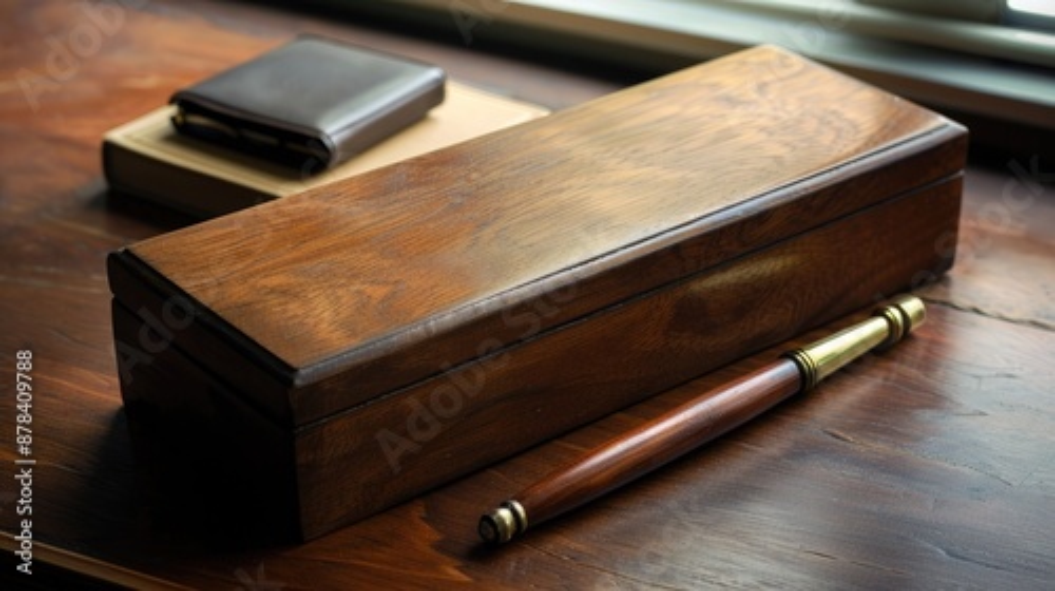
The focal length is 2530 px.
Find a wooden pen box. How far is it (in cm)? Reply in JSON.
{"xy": [526, 281], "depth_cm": 63.6}
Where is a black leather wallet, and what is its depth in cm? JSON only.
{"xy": [309, 102], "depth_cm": 77.0}
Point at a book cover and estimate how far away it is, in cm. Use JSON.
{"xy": [260, 180], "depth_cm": 75.0}
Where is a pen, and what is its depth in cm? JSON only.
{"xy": [697, 423], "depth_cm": 65.1}
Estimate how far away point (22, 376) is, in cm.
68.5
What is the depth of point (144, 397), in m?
0.658
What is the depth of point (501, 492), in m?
0.640
